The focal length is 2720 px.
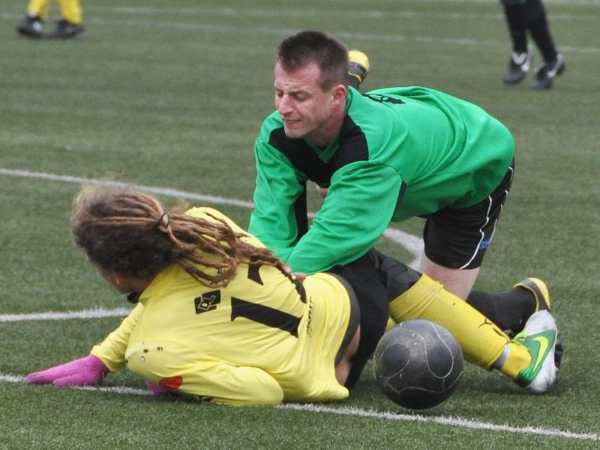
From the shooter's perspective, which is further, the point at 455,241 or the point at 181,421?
the point at 455,241

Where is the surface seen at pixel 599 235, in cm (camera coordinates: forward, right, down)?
(1534, 169, 6)

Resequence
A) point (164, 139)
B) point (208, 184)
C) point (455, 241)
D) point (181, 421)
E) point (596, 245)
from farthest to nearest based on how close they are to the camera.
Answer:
point (164, 139) > point (208, 184) > point (596, 245) > point (455, 241) > point (181, 421)

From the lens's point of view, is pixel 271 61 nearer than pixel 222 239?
No

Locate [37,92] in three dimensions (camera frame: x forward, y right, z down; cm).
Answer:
(2512, -243, -122)

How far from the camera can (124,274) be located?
8.86 m

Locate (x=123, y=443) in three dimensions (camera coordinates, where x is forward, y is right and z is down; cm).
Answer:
(812, -53, 65)

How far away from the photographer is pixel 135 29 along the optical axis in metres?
37.4

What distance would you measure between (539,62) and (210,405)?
23.1 m

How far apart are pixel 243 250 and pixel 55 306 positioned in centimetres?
309

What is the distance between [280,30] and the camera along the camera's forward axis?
124ft

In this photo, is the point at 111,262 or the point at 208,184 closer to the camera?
the point at 111,262

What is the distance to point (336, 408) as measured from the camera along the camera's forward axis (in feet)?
30.3

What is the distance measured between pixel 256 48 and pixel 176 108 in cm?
974

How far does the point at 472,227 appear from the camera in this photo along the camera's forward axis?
11.4 m

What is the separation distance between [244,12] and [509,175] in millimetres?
32543

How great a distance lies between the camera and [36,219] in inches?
607

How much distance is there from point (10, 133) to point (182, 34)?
630 inches

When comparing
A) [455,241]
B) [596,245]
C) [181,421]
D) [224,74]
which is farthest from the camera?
[224,74]

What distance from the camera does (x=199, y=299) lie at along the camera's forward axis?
8.97 meters

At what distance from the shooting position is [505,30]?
132 feet

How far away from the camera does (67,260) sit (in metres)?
13.8

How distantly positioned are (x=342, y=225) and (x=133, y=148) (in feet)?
34.2
